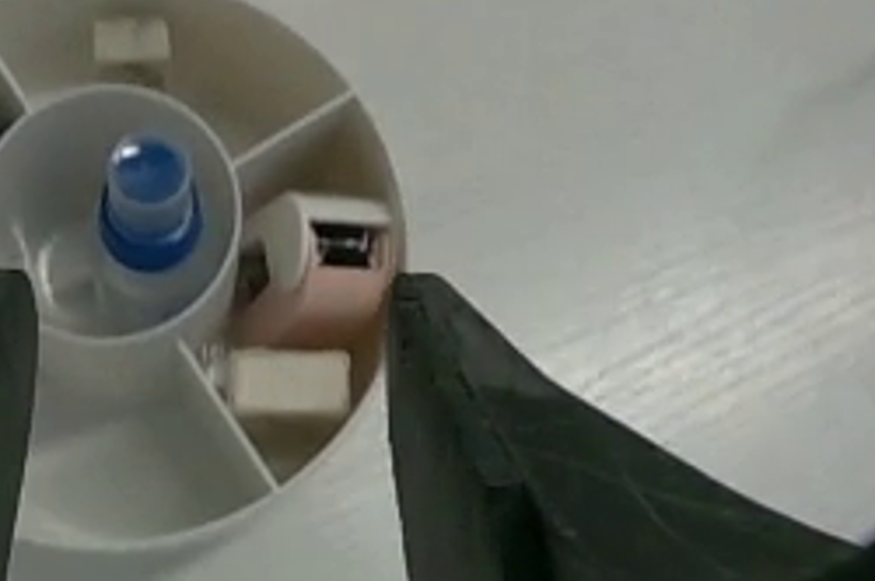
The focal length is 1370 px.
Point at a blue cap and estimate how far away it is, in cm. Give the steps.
Position in the image: (152, 208)
Edges: (103, 204), (197, 204)
Size in the image = 197 - 103 = 94 px
True size ≈ 2.0 cm
Depth = focal length × true size / size in the image = 1370 × 2.0 / 94 = 29.1 cm
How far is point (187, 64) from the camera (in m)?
0.381
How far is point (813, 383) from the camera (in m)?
0.427
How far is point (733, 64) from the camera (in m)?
0.463
